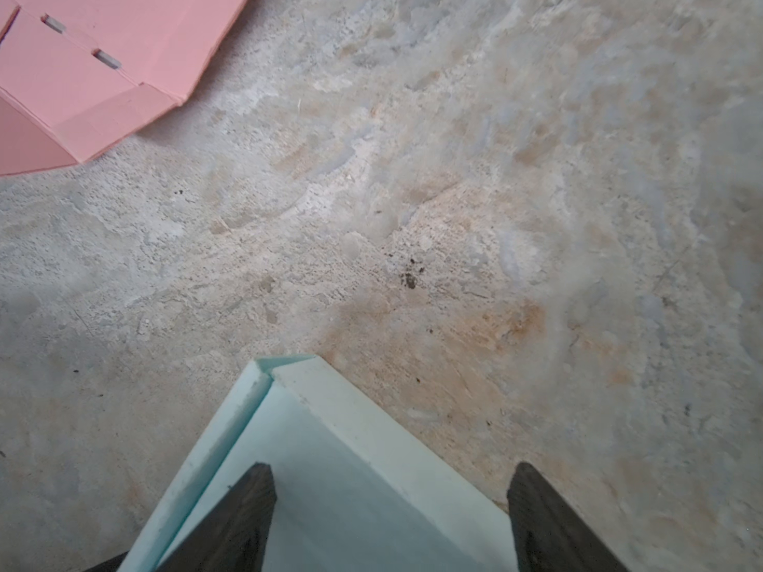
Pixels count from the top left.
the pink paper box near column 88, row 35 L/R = left
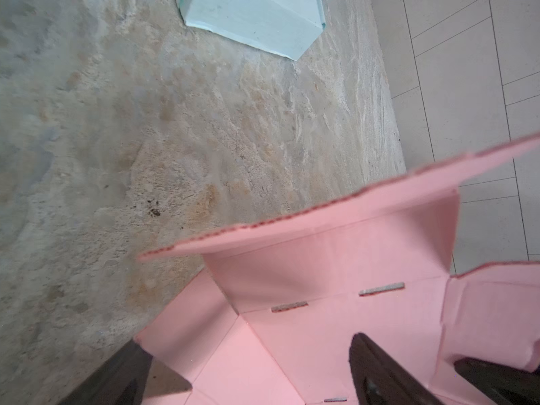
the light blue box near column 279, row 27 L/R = right
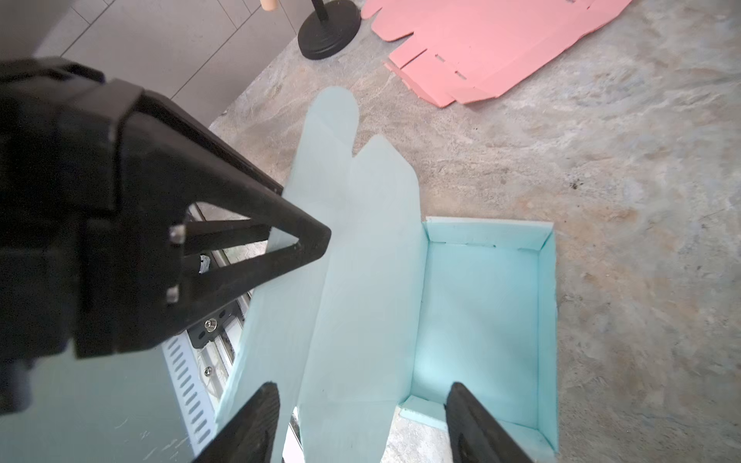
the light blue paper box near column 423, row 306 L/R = right
